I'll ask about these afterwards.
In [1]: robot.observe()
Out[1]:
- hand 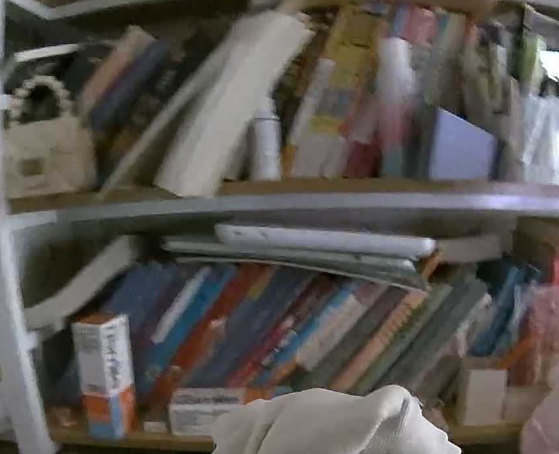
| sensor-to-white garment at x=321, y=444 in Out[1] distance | 9.4 cm. |
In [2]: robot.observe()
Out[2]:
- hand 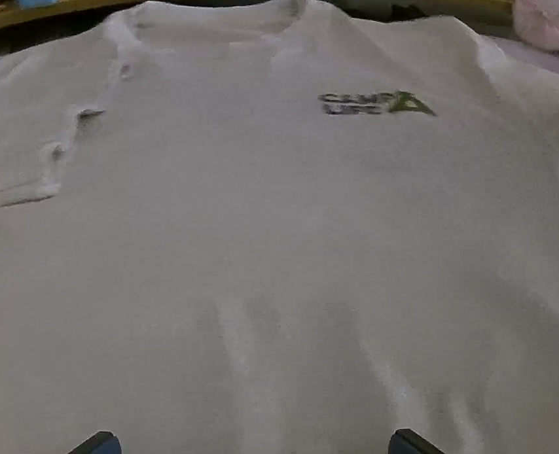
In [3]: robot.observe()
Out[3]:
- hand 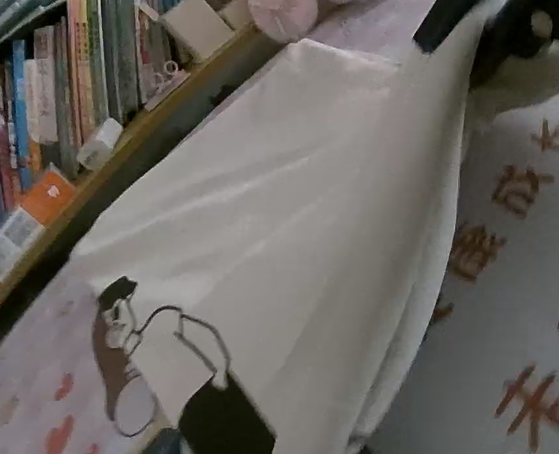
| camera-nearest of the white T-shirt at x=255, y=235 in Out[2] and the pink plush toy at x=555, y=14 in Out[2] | The white T-shirt. |
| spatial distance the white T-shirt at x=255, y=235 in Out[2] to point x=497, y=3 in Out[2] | 44.3 cm. |
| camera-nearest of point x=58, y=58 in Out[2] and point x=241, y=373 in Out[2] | Point x=241, y=373 in Out[2]. |
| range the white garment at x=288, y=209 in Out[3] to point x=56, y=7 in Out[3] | 45.6 cm. |
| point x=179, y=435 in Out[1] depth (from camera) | 52.5 cm. |
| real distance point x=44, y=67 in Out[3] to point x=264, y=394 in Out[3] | 52.6 cm. |
